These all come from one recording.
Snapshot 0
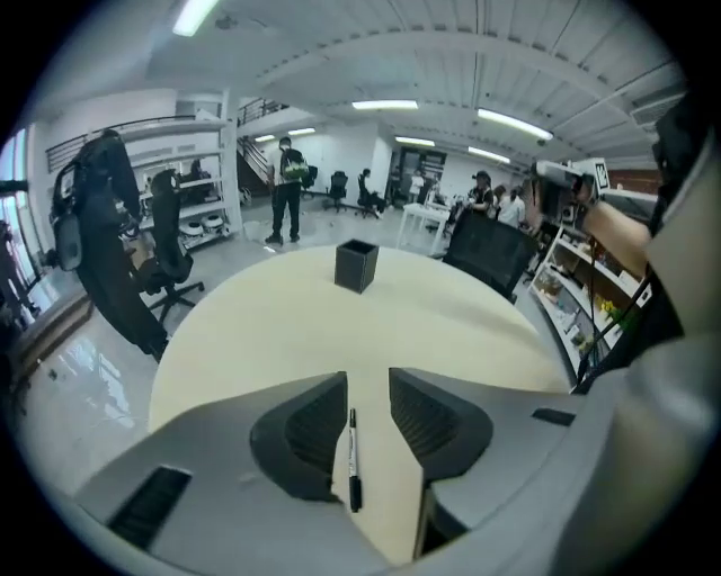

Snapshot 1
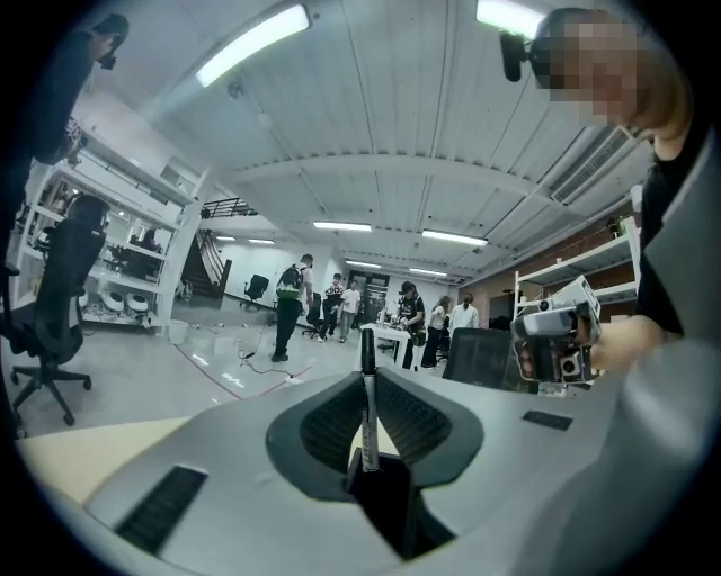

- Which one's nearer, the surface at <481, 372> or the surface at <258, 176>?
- the surface at <481, 372>
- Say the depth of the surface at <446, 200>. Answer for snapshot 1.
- roughly 2.42 m
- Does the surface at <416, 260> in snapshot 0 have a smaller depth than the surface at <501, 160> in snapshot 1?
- yes
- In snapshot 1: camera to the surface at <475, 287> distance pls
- roughly 4.84 m
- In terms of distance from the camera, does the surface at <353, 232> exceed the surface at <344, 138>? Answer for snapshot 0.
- no
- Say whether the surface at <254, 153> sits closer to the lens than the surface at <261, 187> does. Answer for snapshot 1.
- yes
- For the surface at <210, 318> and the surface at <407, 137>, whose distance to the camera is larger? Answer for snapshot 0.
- the surface at <407, 137>
